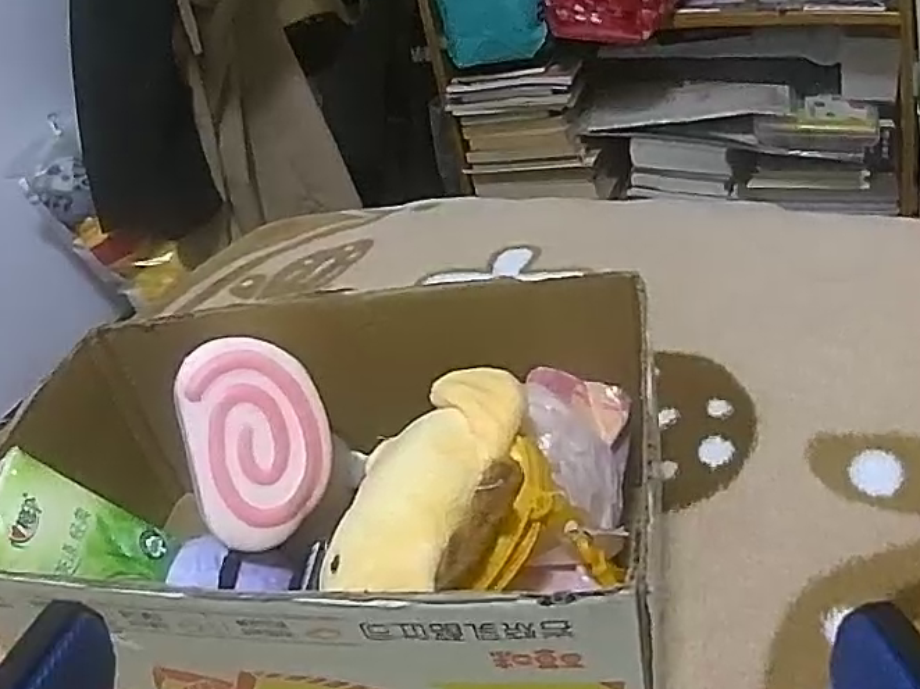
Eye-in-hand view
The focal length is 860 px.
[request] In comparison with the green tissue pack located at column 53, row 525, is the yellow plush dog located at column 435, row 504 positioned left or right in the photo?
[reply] right
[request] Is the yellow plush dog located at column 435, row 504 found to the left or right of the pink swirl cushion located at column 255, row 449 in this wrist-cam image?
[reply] right
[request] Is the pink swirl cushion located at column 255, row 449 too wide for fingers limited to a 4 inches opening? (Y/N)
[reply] N
